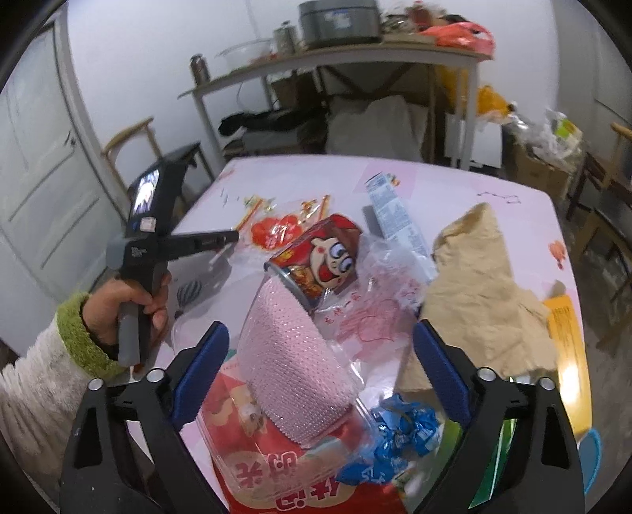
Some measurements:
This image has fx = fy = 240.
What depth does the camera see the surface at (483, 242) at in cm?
15.4 cm.
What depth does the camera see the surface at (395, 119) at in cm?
107.8 cm.
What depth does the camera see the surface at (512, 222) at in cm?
27.5 cm.
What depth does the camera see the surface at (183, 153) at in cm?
104.5 cm.
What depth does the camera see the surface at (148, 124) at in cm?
103.0 cm.
